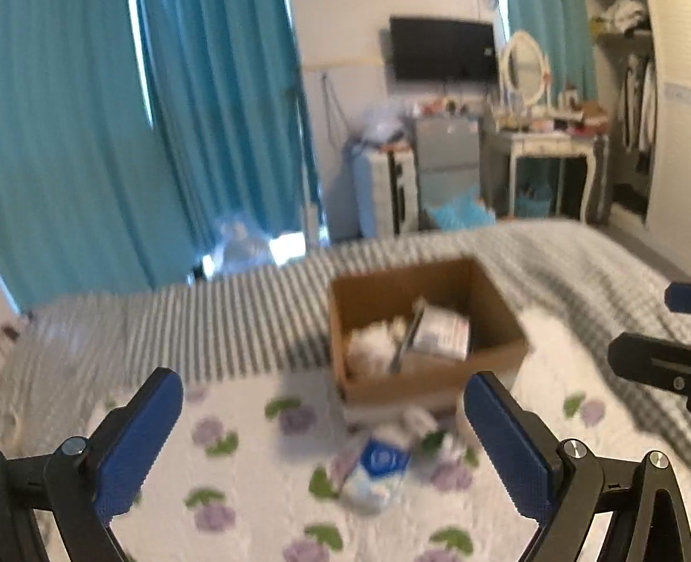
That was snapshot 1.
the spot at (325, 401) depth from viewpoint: 17.1 inches
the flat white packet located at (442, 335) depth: 16.1 inches
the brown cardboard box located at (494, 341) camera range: 17.3 inches
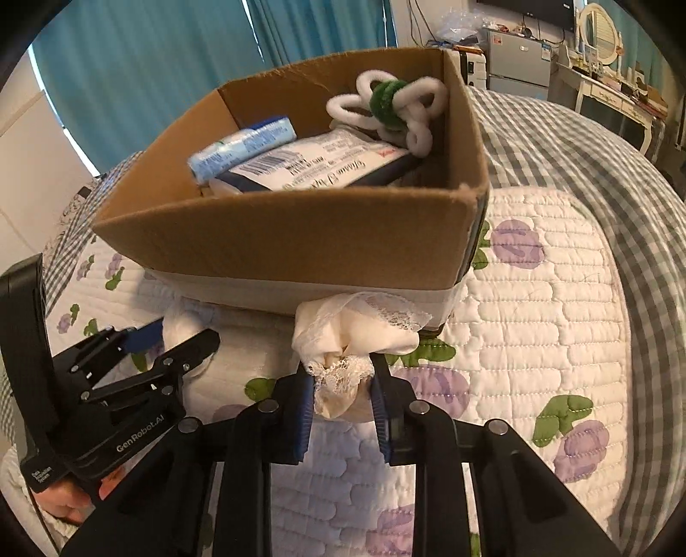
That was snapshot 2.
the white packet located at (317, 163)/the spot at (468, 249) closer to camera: the spot at (468, 249)
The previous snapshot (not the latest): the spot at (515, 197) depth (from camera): 77.7 inches
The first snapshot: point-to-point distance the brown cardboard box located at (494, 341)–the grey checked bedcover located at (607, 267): 13.5 inches
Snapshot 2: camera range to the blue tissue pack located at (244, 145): 5.4 inches
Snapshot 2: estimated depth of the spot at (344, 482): 4.6 inches
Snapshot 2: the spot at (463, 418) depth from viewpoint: 4.8 inches
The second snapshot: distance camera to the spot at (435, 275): 3.2 inches
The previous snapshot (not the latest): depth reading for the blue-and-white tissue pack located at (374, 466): 13.4 inches
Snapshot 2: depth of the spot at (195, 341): 6.2 inches
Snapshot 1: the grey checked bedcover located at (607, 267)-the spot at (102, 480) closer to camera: the spot at (102, 480)
